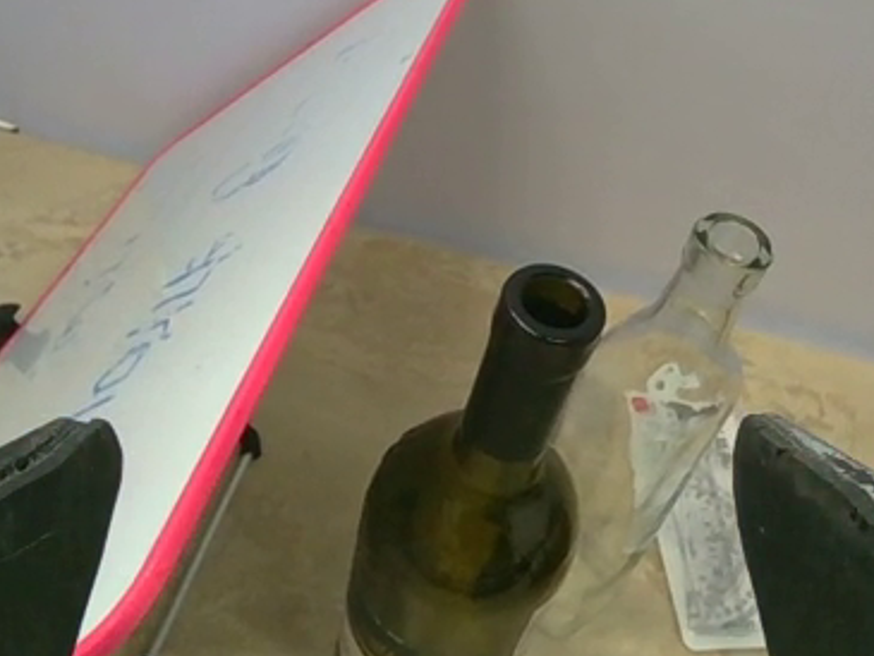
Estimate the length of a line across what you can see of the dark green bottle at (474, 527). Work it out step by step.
Actual span ≈ 7.0 cm
Endpoints: (365, 507), (569, 546)
Apparent span = √((569 − 365)² + (546 − 507)²) = 208 px
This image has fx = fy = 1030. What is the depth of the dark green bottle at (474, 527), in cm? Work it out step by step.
Distance = focal length × actual span / apparent span = 1030 × 7.0 / 208 = 34.7 cm
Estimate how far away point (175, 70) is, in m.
0.648
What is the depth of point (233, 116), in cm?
60.7
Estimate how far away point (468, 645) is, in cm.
34.6
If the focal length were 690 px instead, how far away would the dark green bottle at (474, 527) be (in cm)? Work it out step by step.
Distance = focal length × actual span / apparent span = 690 × 7.0 / 208 = 23.2 cm
